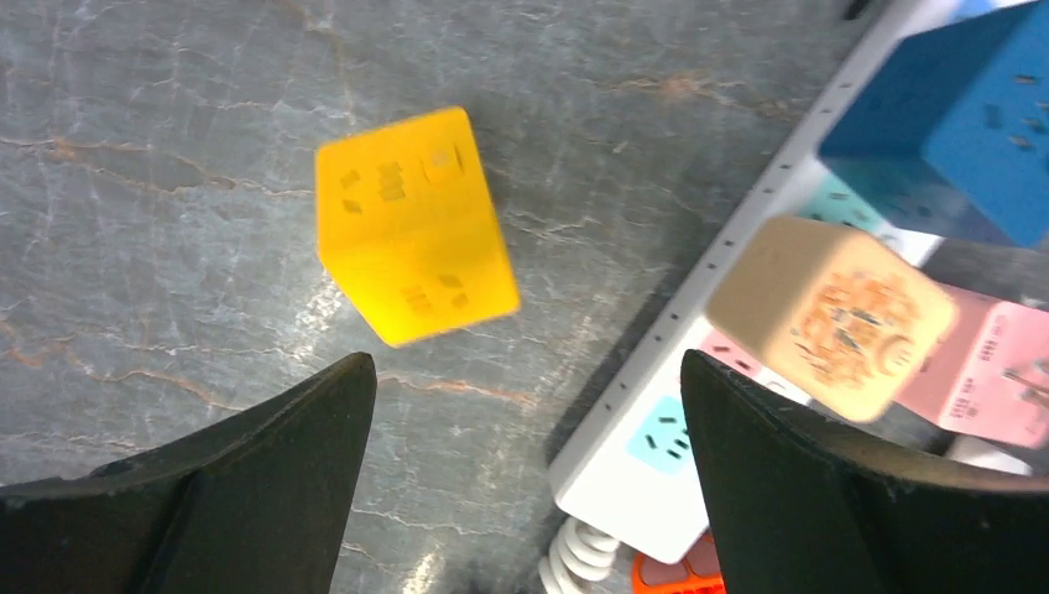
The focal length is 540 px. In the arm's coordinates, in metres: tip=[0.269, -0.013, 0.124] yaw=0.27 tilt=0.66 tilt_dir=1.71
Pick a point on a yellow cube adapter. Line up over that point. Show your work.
Yellow cube adapter: at (410, 235)
Spot straight below the gripper: (512, 311)
Error right in the image ≈ -0.033 m
Error up in the image ≈ 0.033 m
Image right, in the arm's axes = (cos(yaw), sin(yaw)) = (cos(0.27), sin(0.27)) = (0.964, 0.267)
Image up, in the arm's axes = (-sin(yaw), cos(yaw)) = (-0.267, 0.964)
Move = error right × image right + error up × image up = -0.033 × (0.964, 0.267) + 0.033 × (-0.267, 0.964) = (-0.041, 0.023) m
Goal = tip + move = (0.269, -0.013) + (-0.041, 0.023) = (0.228, 0.010) m
Distance to move = √((-0.041)² + 0.023²) = 0.047 m
Already lined up (within 0.02 m)? 0.047 ≥ 0.02, so no
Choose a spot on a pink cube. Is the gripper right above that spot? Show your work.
Pink cube: at (959, 392)
Spot straight below the gripper: (512, 311)
Error right in the image ≈ 0.193 m
Error up in the image ≈ -0.042 m
Image right, in the arm's axes = (cos(yaw), sin(yaw)) = (cos(0.27), sin(0.27)) = (0.964, 0.267)
Image up, in the arm's axes = (-sin(yaw), cos(yaw)) = (-0.267, 0.964)
Move = error right × image right + error up × image up = 0.193 × (0.964, 0.267) + (-0.042) × (-0.267, 0.964) = (0.197, 0.011) m
Goal = tip + move = (0.269, -0.013) + (0.197, 0.011) = (0.466, -0.002) m
Distance to move = √(0.197² + 0.011²) = 0.197 m
Lined up (within 0.02 m)? 0.197 ≥ 0.02, so no
